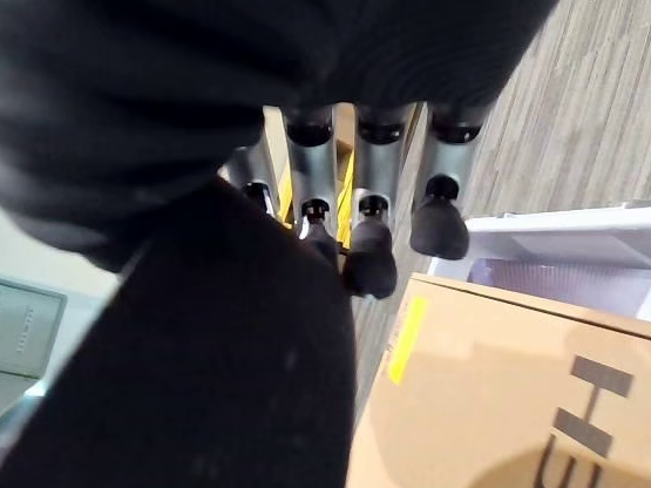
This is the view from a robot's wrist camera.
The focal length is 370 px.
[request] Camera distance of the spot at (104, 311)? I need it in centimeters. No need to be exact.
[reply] approx. 6 cm
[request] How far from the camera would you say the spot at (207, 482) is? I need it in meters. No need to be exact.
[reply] approx. 0.05 m
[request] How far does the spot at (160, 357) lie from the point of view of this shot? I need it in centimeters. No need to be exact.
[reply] approx. 5 cm
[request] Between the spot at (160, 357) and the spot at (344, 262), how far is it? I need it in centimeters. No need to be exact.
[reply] approx. 7 cm
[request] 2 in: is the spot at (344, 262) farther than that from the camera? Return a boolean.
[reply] true
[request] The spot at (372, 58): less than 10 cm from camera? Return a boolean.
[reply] true
